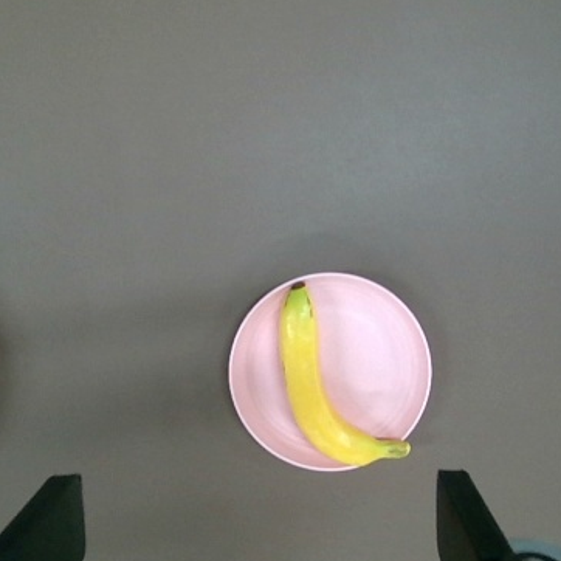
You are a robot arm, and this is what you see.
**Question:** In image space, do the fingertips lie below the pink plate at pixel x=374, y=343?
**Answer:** yes

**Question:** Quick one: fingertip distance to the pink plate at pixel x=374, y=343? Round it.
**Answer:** ~44 cm

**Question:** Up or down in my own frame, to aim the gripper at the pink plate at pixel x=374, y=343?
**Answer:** down

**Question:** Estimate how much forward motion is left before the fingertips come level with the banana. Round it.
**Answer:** ~40 cm

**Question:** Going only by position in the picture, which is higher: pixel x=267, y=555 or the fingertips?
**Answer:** the fingertips

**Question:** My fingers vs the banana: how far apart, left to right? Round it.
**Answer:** 4 cm right

